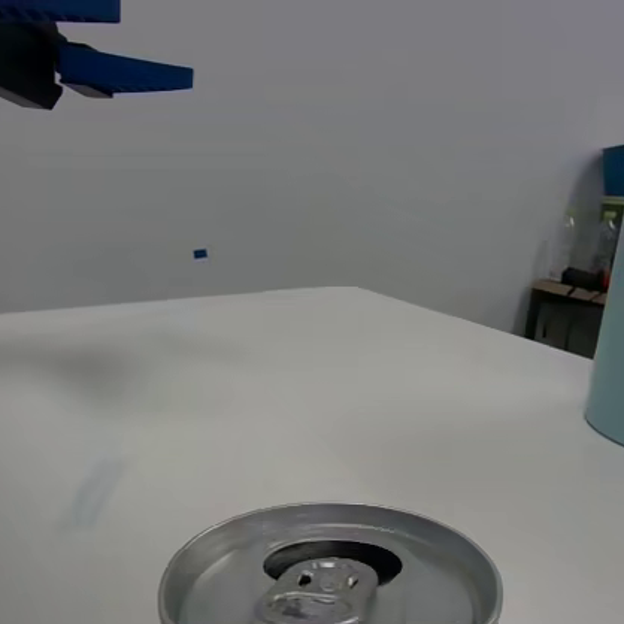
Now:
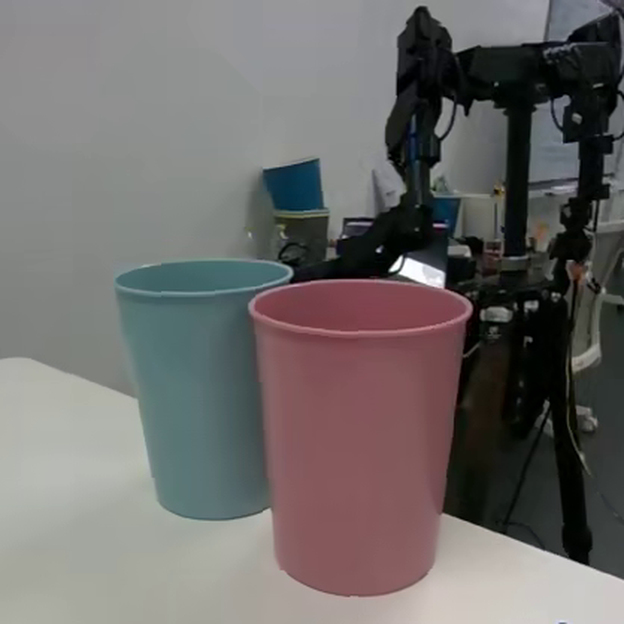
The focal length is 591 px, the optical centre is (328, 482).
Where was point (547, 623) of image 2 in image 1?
out of view
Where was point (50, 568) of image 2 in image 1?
[475, 477]
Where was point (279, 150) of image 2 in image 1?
out of view
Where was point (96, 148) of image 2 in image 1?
[440, 106]
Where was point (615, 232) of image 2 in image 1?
out of view
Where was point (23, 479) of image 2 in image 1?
[397, 382]
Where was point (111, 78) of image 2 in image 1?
[473, 32]
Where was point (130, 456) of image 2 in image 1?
[527, 381]
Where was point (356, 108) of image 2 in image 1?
out of view
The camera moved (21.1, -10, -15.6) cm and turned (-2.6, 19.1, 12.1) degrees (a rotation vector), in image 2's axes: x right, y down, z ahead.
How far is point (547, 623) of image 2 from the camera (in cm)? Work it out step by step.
Same point in image 1: out of view, so can't triangulate
Depth ~ 45.3 cm
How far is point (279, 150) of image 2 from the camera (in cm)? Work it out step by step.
Same point in image 1: out of view, so can't triangulate
Depth ~ 202.4 cm
